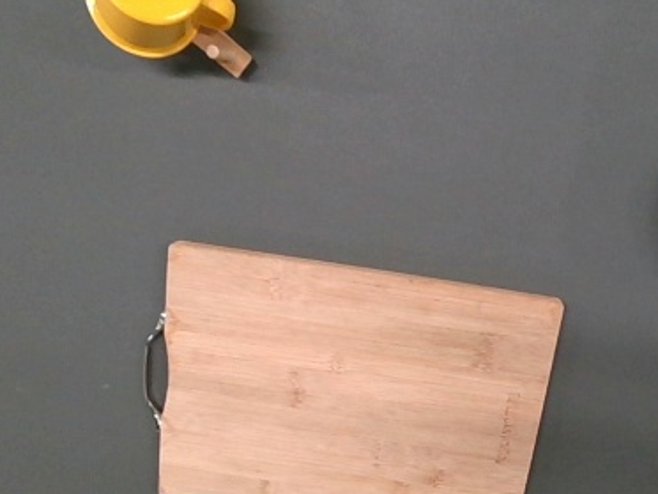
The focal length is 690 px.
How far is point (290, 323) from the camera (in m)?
0.579
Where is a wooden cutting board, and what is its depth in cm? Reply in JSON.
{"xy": [347, 395], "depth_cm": 59.3}
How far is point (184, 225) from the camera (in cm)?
57.1
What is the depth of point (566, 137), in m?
0.542
